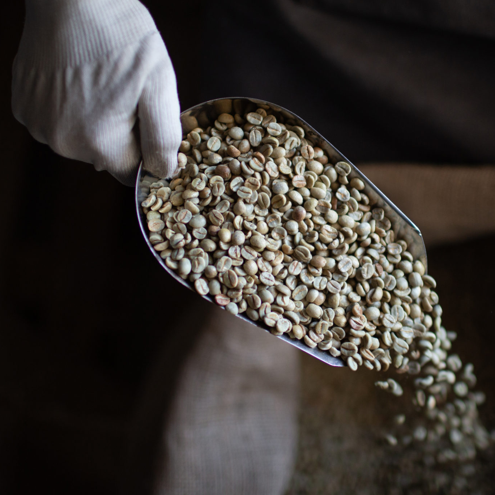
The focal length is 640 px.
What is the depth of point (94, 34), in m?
0.416
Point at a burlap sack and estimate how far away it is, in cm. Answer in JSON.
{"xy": [264, 379], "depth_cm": 66.3}
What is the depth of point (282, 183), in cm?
41.1
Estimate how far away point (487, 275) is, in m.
0.678
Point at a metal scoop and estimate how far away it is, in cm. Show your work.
Position in the image: (316, 139)
Opposite edges: (183, 128), (425, 261)
Size in pixels = √((425 − 183)² + (261 − 128)²) = 276 px
Real size ≈ 18.4 cm
Depth = focal length × real size ÷ size in pixels = 640 × 18.4 ÷ 276 = 42.7 cm
